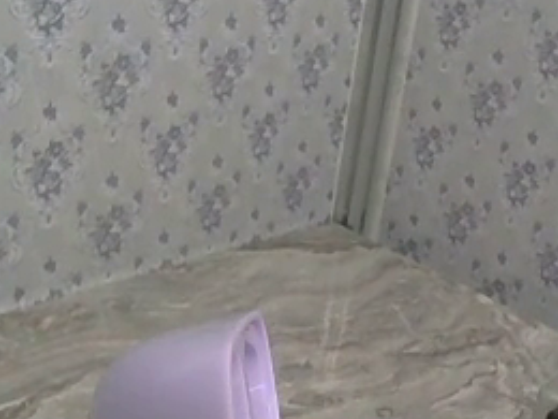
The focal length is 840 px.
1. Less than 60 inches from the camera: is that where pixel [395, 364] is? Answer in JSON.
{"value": true}
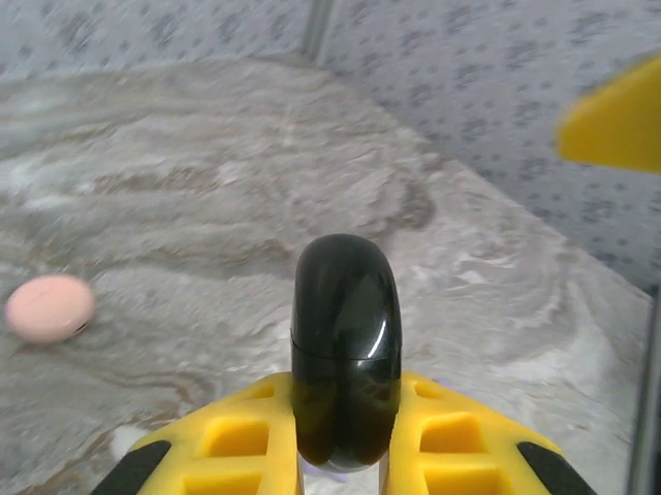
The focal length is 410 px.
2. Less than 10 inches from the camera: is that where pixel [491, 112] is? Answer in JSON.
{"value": false}
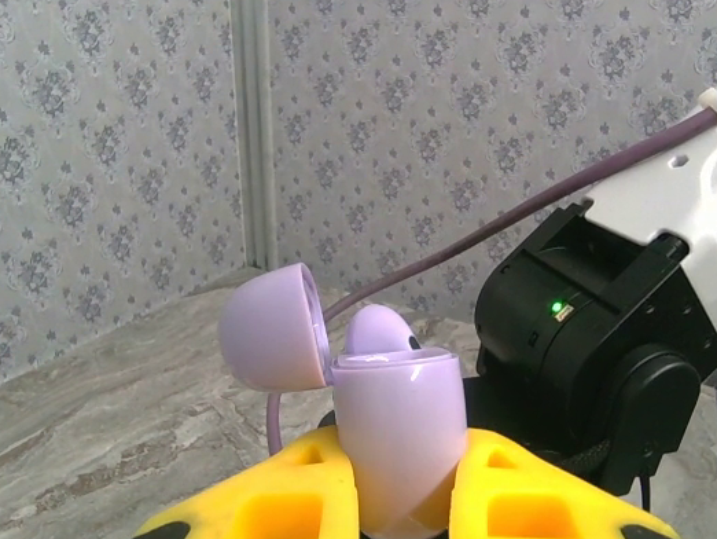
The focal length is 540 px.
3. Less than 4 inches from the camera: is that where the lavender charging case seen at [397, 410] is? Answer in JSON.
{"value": true}
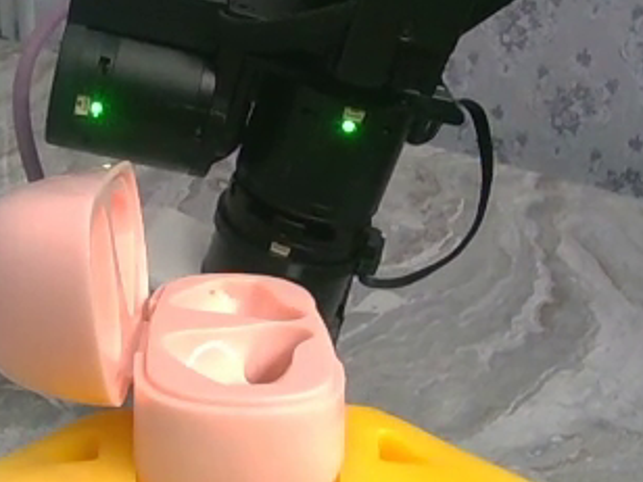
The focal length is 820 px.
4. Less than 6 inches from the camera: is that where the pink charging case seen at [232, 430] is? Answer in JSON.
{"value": true}
